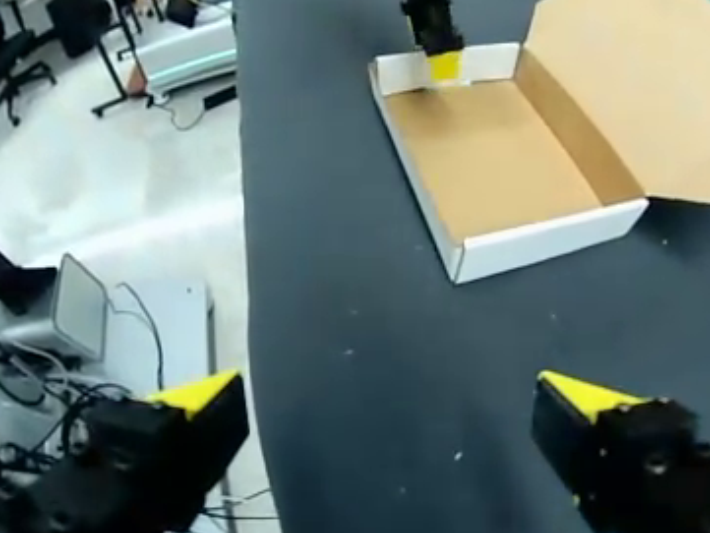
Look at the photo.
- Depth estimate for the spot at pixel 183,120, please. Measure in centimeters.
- 155.6 centimeters.
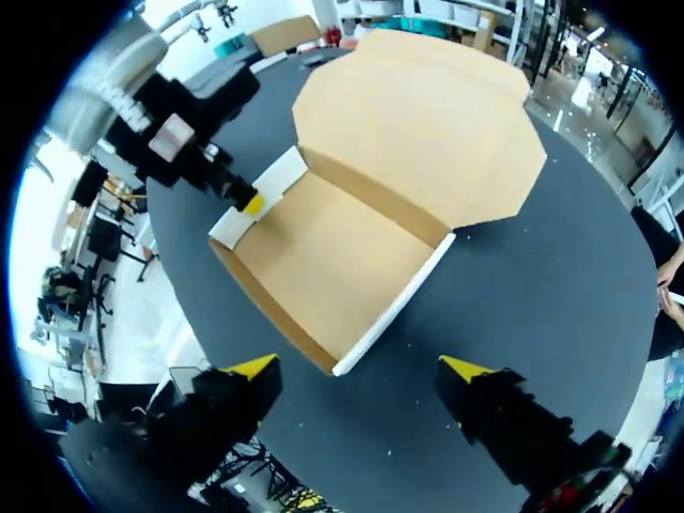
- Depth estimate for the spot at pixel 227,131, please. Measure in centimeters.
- 33.4 centimeters.
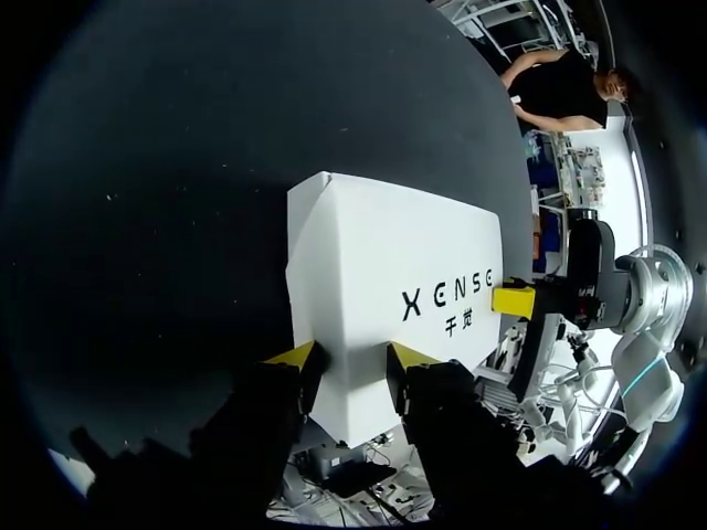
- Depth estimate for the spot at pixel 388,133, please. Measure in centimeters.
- 16.5 centimeters.
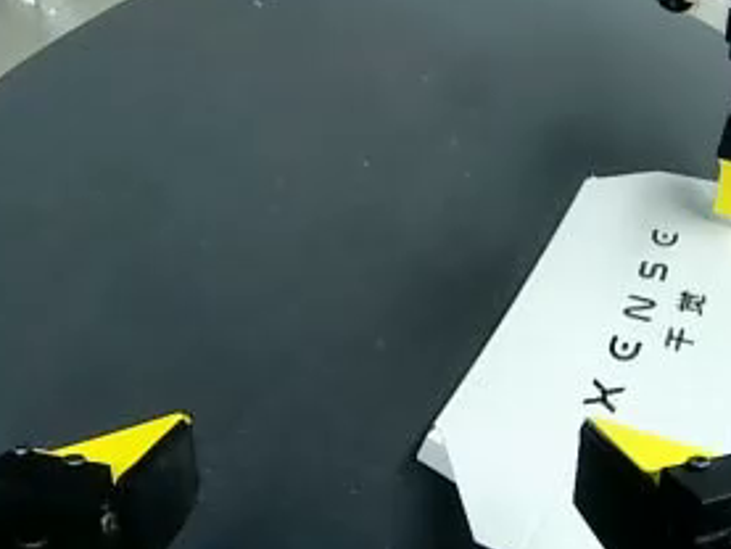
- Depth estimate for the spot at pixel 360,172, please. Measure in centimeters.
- 37.1 centimeters.
